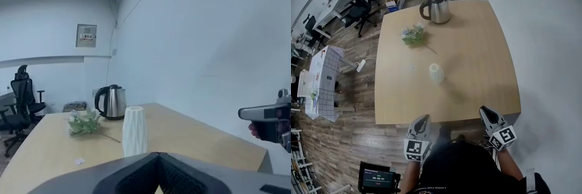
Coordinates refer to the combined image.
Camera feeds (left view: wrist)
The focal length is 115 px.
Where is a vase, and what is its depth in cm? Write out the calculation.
Location: (134, 131)
Endpoints: (122, 131), (146, 131)
Apparent size = 146 - 122 = 24 px
Actual size ≈ 6.2 cm
Depth = focal length × actual size / apparent size = 115 × 6.2 / 24 = 29.7 cm
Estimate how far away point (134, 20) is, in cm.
153.4
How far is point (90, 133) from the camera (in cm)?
52.4
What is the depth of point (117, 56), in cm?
240.7
